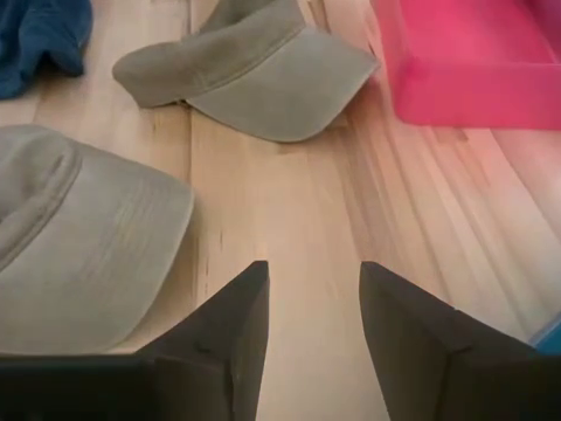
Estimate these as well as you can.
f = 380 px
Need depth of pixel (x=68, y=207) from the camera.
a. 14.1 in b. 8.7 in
b.
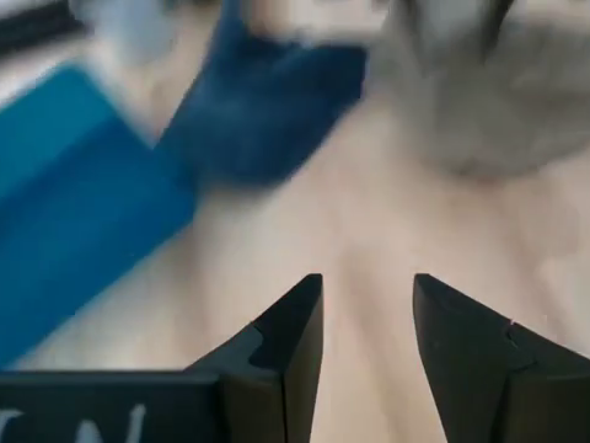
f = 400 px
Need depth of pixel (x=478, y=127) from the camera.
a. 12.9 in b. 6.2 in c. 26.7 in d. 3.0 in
a.
